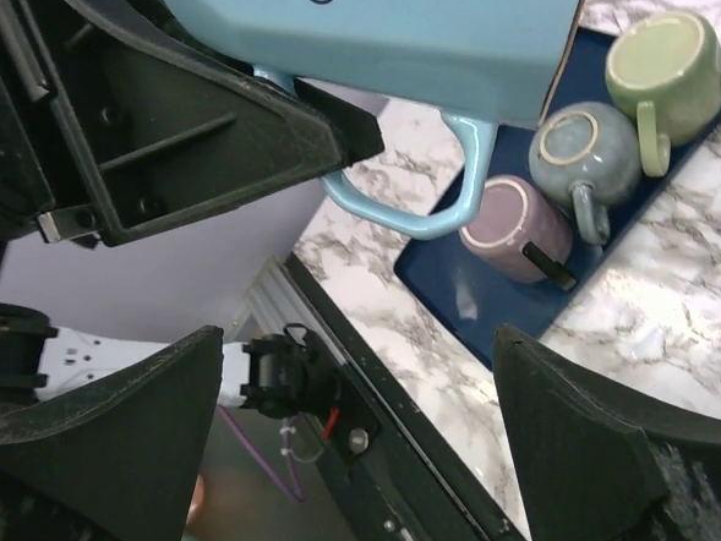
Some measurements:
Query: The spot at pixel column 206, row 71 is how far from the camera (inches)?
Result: 5.2 in
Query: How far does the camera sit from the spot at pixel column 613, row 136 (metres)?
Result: 0.400 m
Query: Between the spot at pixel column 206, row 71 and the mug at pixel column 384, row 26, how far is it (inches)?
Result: 2.2 in
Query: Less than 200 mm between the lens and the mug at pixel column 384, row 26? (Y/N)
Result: Y
